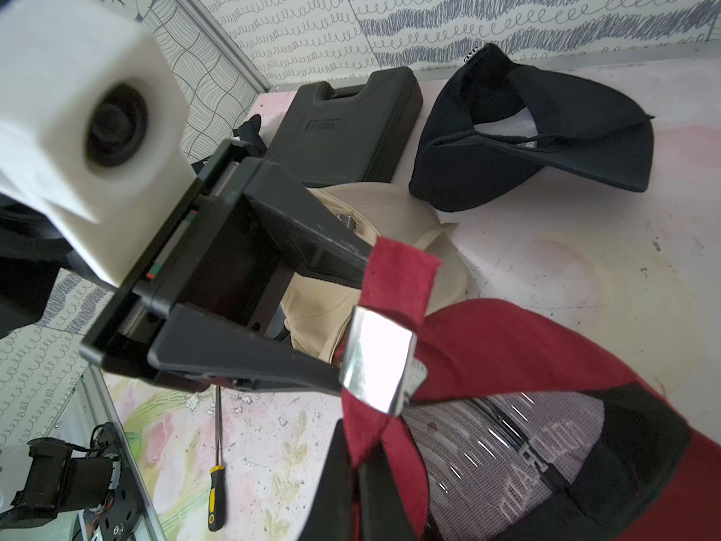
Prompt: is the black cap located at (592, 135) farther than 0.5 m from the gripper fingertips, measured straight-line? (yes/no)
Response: No

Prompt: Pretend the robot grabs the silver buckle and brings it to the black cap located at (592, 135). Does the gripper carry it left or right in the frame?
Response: Right

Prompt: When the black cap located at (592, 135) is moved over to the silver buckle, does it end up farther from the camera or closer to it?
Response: Closer

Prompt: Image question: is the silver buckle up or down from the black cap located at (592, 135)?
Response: Down

